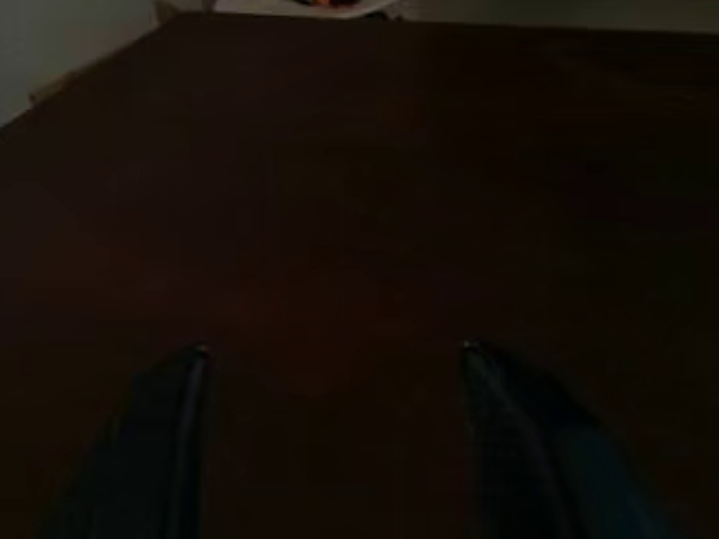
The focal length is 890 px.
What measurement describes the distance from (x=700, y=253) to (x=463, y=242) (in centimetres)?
8.5

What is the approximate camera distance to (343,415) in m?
0.288

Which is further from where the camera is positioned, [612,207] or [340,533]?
[612,207]

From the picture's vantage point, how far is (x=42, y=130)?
0.499 meters

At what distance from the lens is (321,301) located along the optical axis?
34.0cm

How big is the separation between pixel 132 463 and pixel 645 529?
4.7 centimetres

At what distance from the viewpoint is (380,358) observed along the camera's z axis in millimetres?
310

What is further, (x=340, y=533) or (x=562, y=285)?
(x=562, y=285)

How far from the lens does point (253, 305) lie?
1.113ft

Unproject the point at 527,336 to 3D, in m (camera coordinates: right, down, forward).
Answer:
(0.057, 0.023, 0.316)

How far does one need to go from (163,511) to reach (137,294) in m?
0.281

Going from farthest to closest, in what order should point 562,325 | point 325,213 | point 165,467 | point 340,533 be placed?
point 325,213 → point 562,325 → point 340,533 → point 165,467

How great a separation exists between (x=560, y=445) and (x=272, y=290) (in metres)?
0.262

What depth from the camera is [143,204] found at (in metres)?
0.411

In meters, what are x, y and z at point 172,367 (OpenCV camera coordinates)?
(-0.023, 0.012, 0.107)

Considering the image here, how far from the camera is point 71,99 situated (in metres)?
0.532

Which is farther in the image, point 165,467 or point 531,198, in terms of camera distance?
point 531,198

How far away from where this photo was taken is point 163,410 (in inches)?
3.67

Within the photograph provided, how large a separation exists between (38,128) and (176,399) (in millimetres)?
450

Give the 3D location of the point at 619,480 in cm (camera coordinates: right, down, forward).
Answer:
(2.4, 2.0, 8.7)

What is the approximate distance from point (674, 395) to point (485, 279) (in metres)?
0.083

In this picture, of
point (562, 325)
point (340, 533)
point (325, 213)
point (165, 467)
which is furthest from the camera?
point (325, 213)

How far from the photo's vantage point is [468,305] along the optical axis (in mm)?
332
